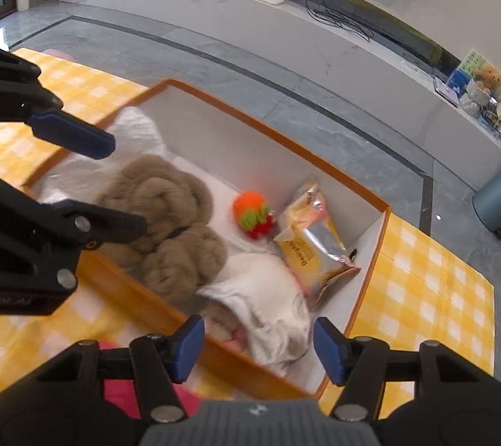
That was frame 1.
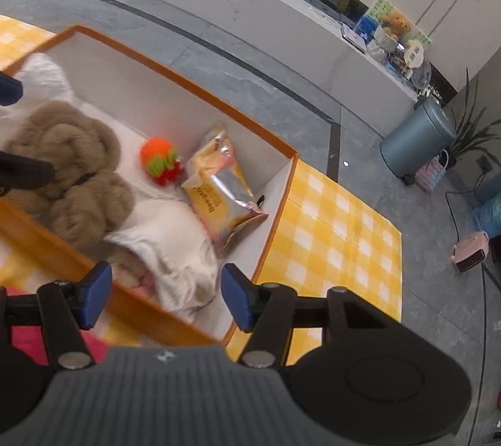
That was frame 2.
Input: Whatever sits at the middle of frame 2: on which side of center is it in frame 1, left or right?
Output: right
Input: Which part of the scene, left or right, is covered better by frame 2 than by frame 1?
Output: right
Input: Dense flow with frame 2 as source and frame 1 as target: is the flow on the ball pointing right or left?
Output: right
